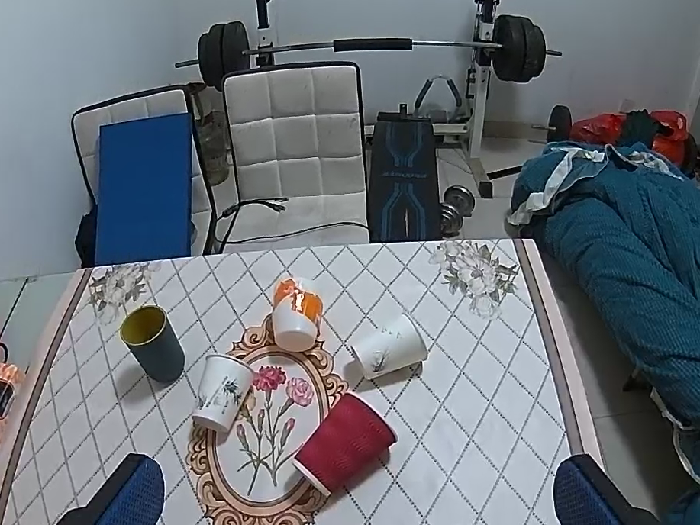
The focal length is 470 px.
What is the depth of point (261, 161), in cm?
135.6
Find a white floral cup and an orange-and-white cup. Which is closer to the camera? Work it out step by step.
White floral cup: at (221, 393), depth ≈ 58.4 cm
Orange-and-white cup: at (295, 310), depth ≈ 65.6 cm
Comparison: 58.4 < 65.6
Closer: white floral cup
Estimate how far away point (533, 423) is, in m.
0.602
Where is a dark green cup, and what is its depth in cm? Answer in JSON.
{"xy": [154, 343], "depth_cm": 59.1}
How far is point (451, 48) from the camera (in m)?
2.021
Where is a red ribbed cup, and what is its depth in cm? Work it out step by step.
Location: (345, 446)
Opposite edges: (318, 485), (376, 412)
Size in pixels = √((376 - 318)² + (485 - 412)²) = 93 px
Physical size ≈ 10.7 cm
Depth = focal length × physical size / size in pixels = 470 × 10.7 / 93 = 54.1 cm
